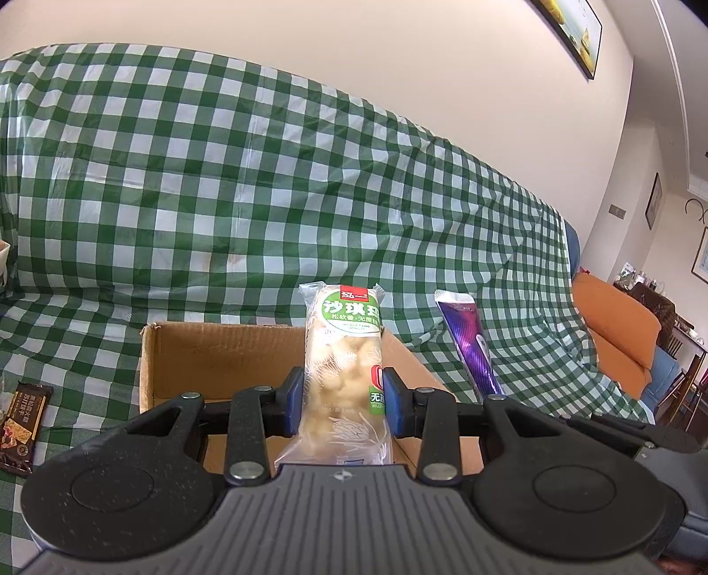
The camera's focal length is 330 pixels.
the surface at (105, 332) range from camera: 37.9 centimeters.
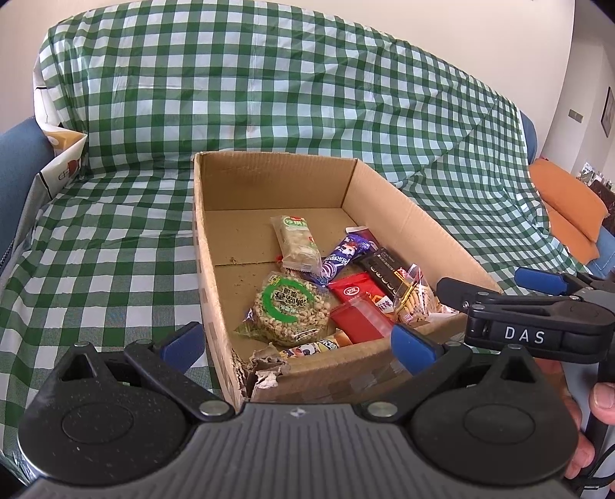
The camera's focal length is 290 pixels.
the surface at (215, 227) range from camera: 41.6 centimeters.
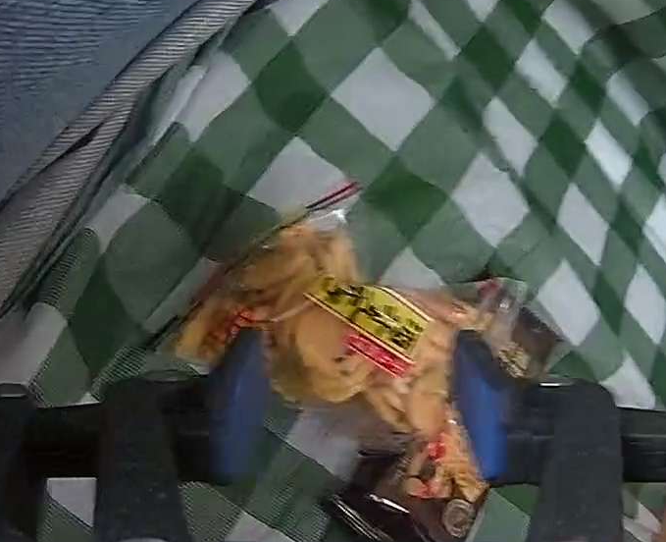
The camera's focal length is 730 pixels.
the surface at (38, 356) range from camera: 17.4 centimeters.
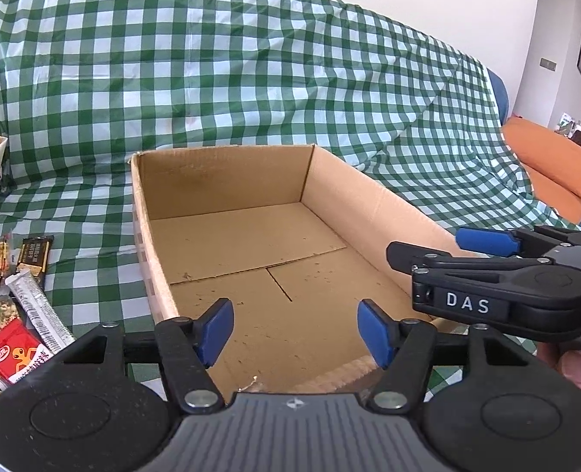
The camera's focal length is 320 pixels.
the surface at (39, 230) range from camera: 36.4 centimeters.
